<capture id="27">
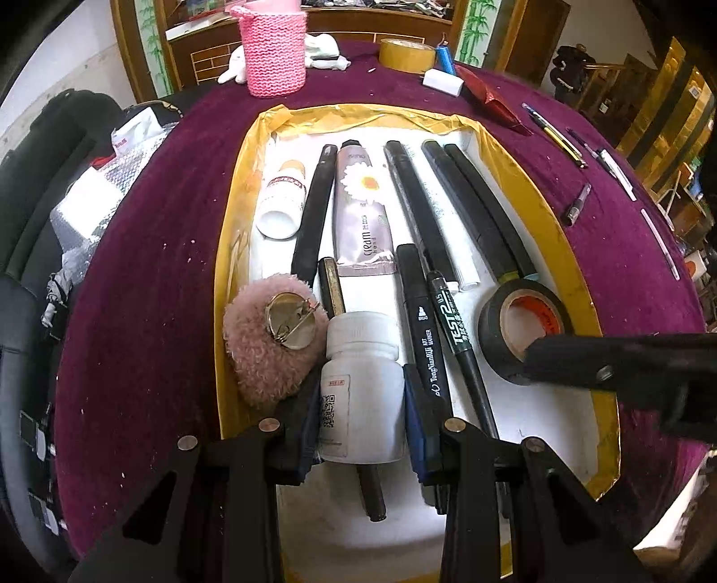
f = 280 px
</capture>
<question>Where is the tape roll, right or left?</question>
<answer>right</answer>
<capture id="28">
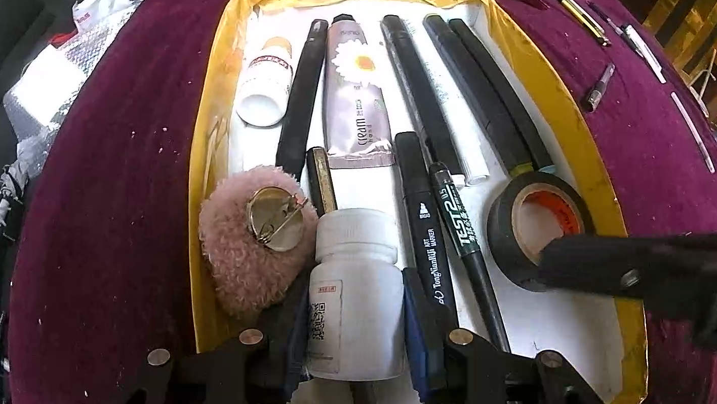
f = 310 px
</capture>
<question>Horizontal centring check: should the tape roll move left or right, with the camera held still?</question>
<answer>left</answer>
